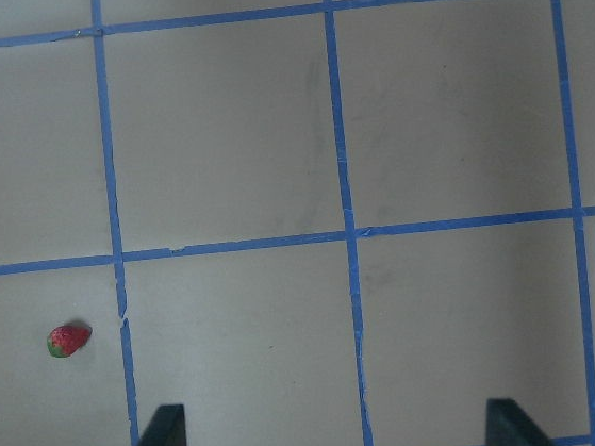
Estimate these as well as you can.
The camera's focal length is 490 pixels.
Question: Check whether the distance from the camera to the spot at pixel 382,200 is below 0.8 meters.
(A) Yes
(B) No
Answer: A

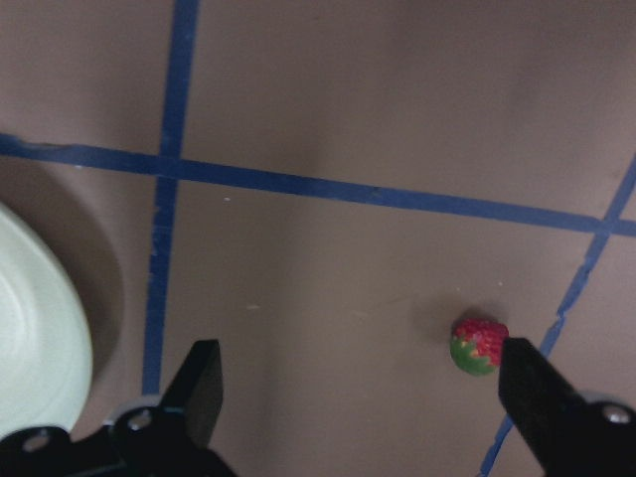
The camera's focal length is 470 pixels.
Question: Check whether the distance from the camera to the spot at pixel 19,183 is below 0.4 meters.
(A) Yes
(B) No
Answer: A

